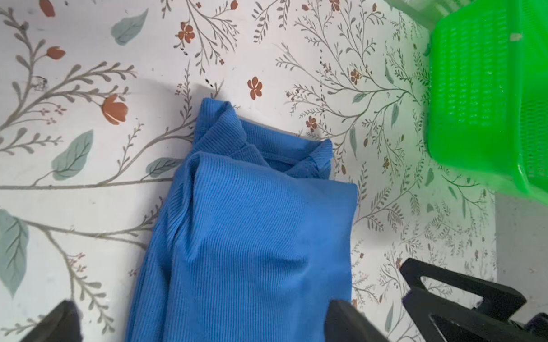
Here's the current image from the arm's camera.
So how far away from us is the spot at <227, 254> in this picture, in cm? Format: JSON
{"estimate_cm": 19.5}
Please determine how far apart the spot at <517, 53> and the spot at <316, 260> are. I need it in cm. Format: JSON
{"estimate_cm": 31.6}
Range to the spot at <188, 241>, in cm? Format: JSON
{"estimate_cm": 17.9}
